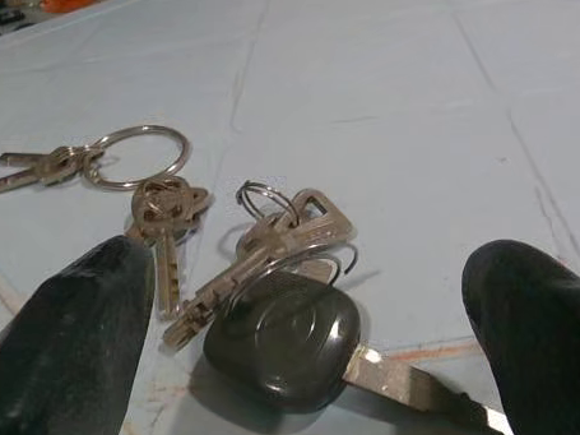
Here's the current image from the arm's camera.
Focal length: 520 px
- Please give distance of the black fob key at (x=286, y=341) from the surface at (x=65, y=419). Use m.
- roughly 0.067 m
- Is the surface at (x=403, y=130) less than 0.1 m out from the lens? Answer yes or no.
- no
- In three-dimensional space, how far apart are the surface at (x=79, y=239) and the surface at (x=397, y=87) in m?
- roughly 0.157 m
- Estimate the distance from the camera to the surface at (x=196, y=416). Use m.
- roughly 0.126 m
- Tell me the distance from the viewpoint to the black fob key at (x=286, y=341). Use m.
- roughly 0.123 m
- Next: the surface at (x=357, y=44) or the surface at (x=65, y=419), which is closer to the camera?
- the surface at (x=65, y=419)
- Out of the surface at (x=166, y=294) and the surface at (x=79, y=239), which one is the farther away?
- the surface at (x=79, y=239)
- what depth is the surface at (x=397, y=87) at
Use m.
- roughly 0.247 m
